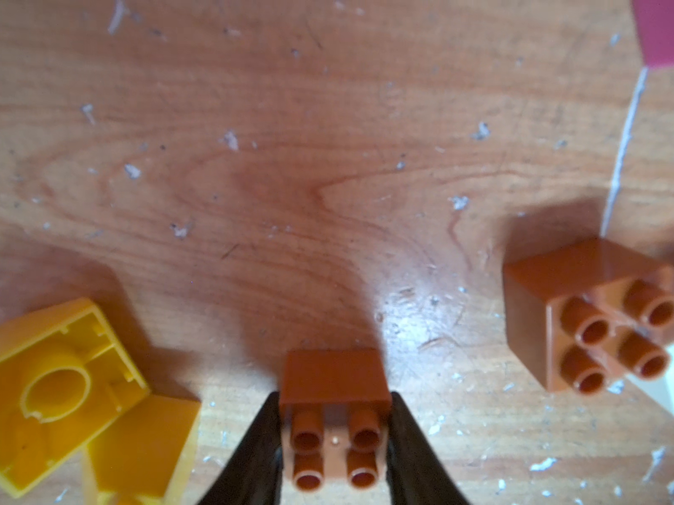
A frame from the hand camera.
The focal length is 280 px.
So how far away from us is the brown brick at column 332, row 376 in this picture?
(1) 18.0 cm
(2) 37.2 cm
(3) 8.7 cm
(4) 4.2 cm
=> 3
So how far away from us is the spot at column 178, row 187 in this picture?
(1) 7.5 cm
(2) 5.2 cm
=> 1
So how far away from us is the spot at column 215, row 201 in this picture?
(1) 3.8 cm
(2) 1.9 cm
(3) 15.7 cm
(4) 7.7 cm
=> 4
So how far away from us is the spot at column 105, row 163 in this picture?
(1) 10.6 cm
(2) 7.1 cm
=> 2
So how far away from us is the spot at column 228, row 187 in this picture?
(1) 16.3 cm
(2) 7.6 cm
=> 2
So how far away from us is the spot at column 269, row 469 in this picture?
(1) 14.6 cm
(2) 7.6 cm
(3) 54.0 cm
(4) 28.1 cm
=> 2
